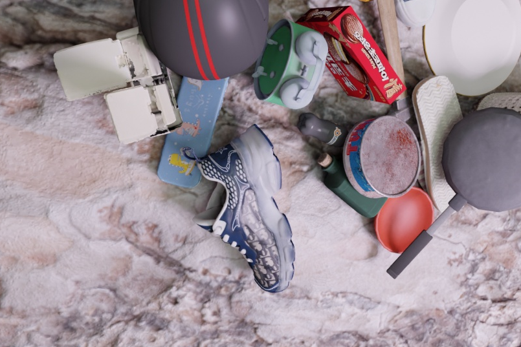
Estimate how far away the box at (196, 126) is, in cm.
85.6
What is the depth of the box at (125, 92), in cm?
75.9
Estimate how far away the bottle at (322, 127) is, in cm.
96.2
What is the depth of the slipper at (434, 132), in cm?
105.2
